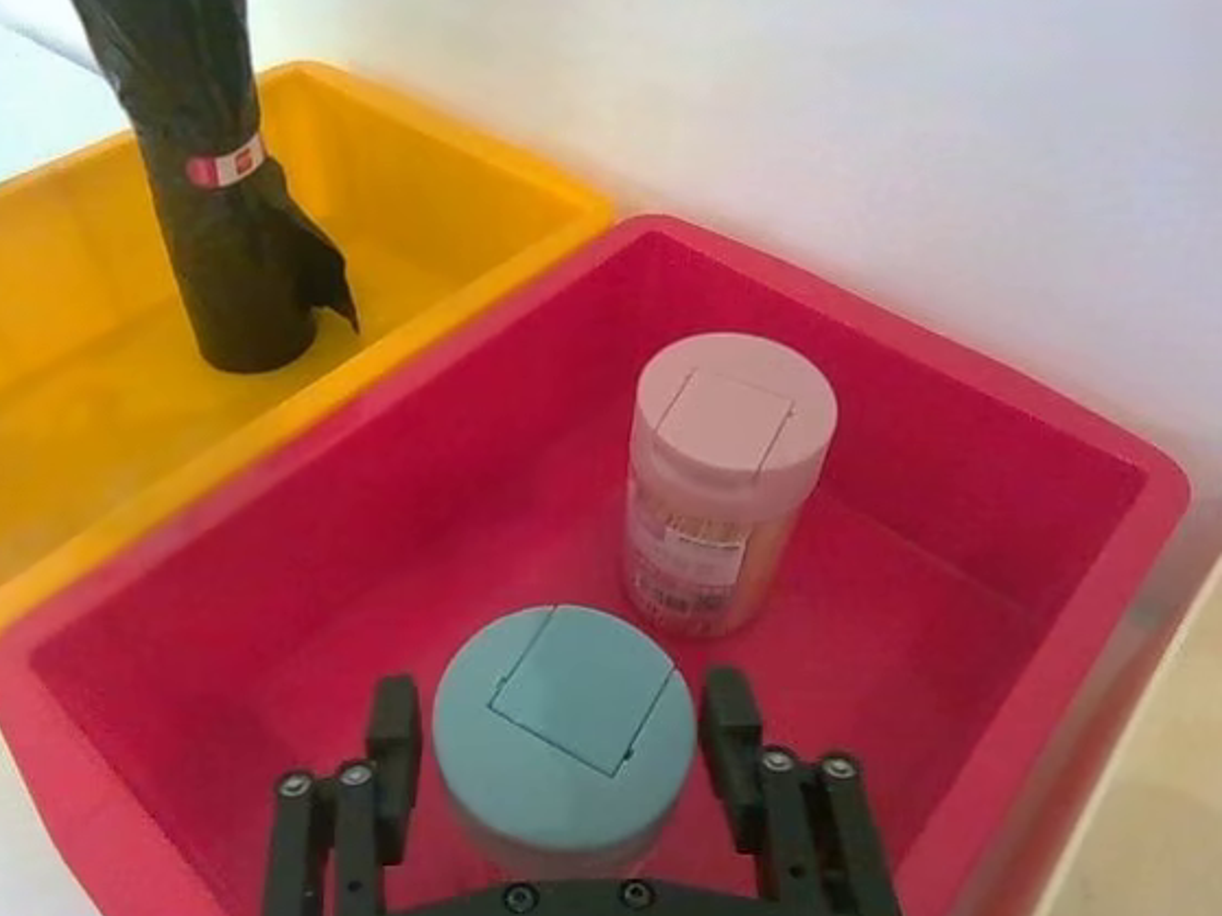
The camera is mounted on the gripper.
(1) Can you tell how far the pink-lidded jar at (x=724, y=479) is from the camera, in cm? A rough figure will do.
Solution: Depth: 20cm.
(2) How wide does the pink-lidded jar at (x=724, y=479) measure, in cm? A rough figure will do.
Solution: 4cm wide.
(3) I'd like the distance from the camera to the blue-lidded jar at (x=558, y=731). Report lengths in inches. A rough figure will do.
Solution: I'd estimate 6in.
